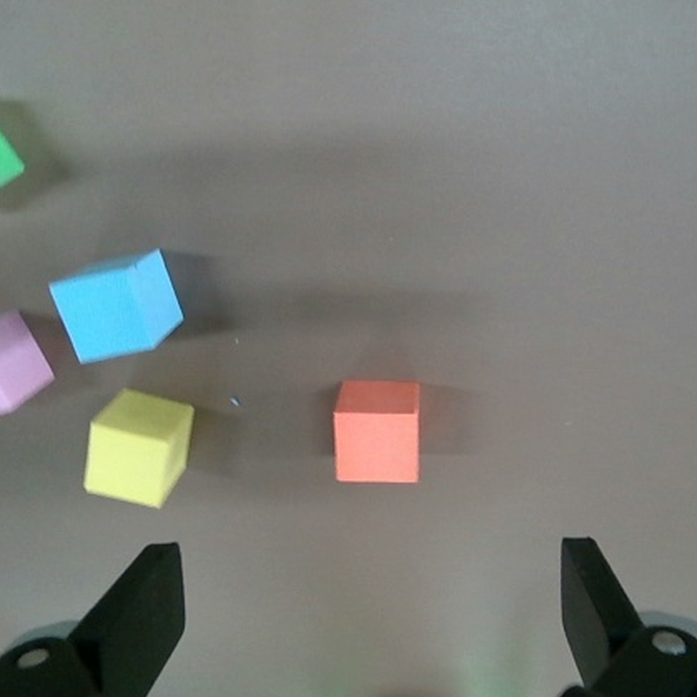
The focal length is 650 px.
fingertips to the orange block at [378, 430] along approach axis: 31.4 cm
